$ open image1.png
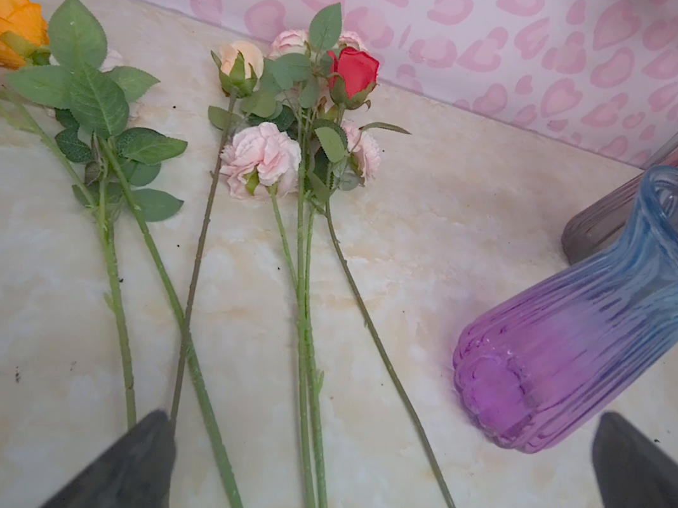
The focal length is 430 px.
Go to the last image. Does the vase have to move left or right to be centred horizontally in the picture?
left
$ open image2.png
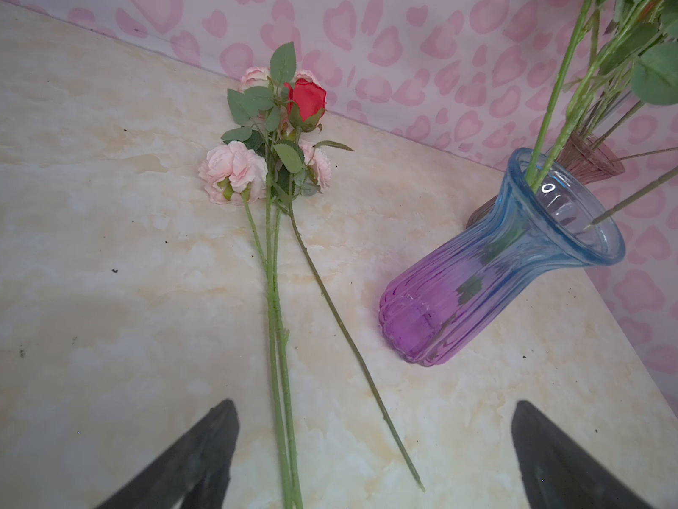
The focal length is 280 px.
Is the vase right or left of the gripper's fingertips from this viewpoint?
right
